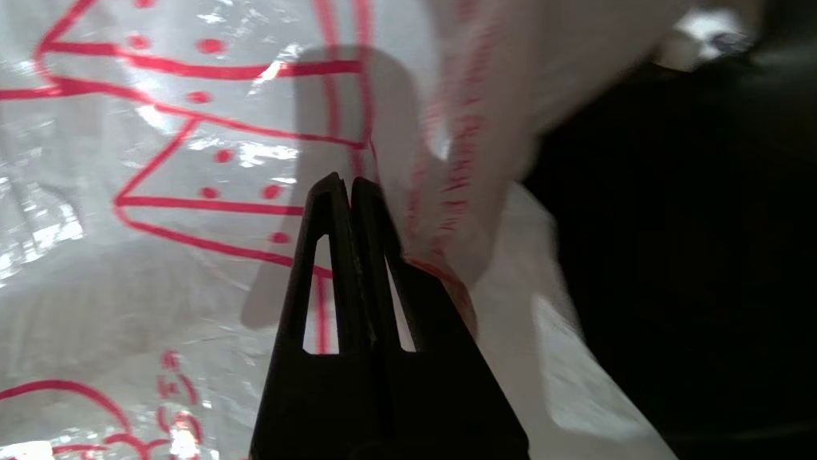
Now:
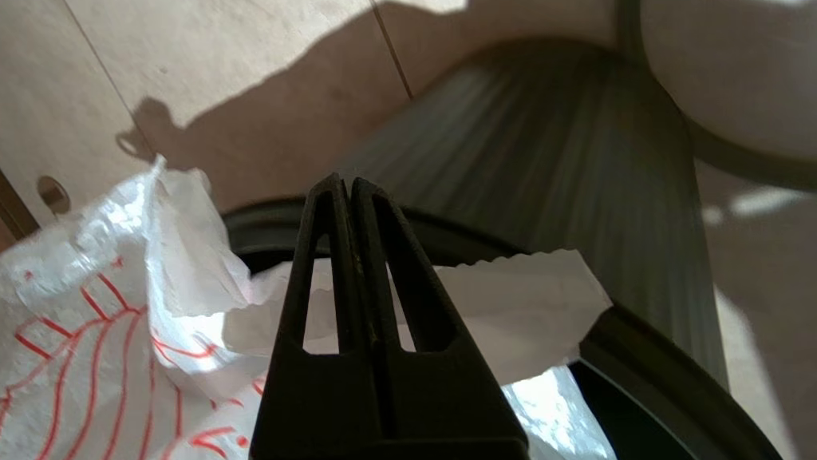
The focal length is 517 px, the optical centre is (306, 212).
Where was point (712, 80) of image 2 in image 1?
out of view
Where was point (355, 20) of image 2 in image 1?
out of view
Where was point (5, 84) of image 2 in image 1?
out of view
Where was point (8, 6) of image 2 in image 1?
out of view
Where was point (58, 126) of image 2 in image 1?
out of view
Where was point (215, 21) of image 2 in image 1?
out of view
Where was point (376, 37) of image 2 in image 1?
out of view
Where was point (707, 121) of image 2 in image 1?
out of view
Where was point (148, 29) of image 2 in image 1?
out of view
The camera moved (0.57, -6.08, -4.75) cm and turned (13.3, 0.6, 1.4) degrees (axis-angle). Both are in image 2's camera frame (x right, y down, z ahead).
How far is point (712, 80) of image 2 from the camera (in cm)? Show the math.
Same point in image 1: out of view, so can't triangulate
Estimated depth ≈ 32.5 cm
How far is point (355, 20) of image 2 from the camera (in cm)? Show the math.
Same point in image 1: out of view, so can't triangulate
Estimated depth ≈ 41.0 cm
